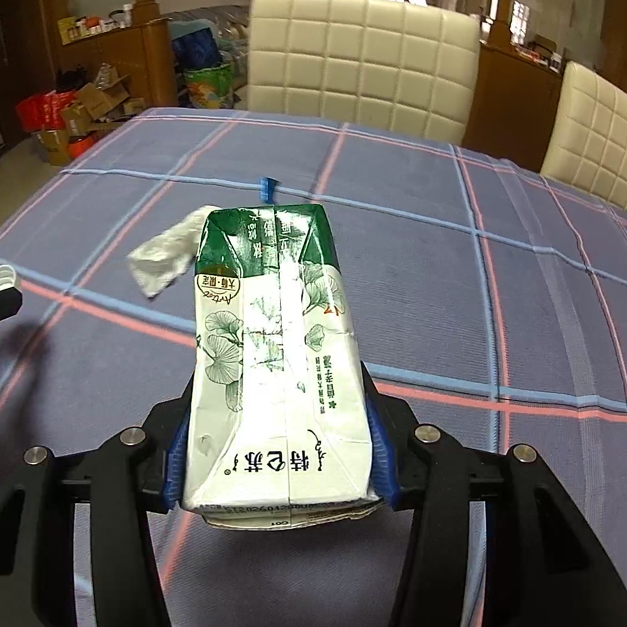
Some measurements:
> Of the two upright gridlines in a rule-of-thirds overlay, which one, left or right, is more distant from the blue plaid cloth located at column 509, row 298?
Left
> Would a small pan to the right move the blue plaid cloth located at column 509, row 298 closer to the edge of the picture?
No
